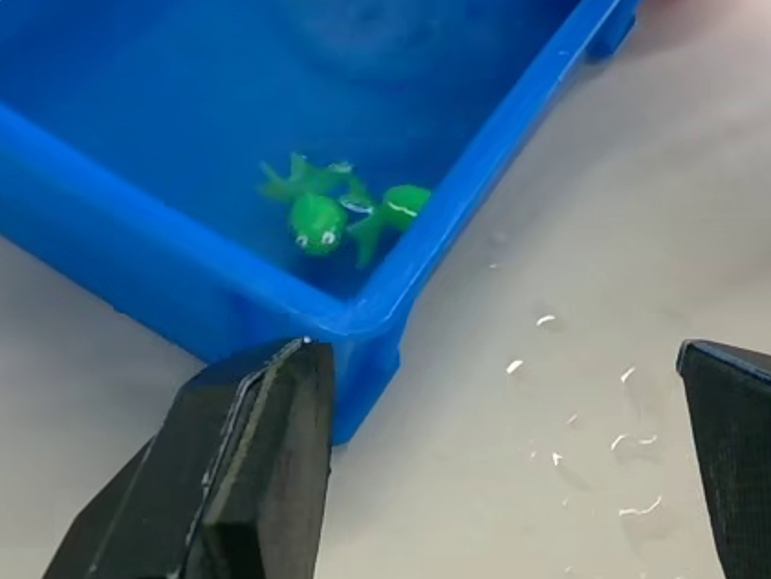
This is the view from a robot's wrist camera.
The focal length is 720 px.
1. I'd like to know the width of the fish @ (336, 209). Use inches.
0.6
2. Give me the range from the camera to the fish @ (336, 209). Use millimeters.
202
